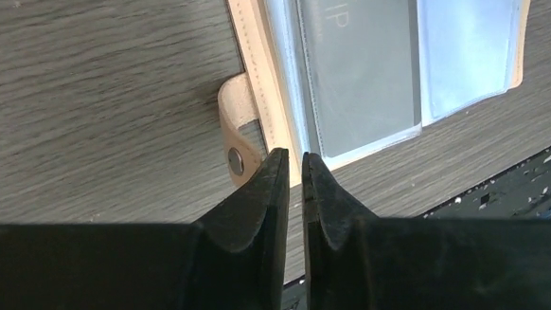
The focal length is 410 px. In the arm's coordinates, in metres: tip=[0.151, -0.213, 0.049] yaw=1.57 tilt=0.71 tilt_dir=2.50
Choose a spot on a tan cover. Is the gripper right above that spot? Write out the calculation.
Tan cover: pixel (251, 100)
Going straight down, the gripper lands at: (259, 129)
Offset right in the image ≈ -0.003 m
Offset up in the image ≈ 0.012 m
Image right, in the arm's axes = (cos(yaw), sin(yaw)) = (cos(1.57), sin(1.57)) = (0.001, 1.000)
Image up, in the arm's axes = (-sin(yaw), cos(yaw)) = (-1.000, 0.001)
Move = offset right * image right + offset up * image up = -0.003 * (0.001, 1.000) + 0.012 * (-1.000, 0.001) = (-0.012, -0.003) m
New position = tip + move = (0.151, -0.213) + (-0.012, -0.003) = (0.139, -0.216) m
Distance to move = sqrt((-0.012)^2 + (-0.003)^2) = 0.012 m
Lined up (within 0.02 m)? 0.012 < 0.02, so yes
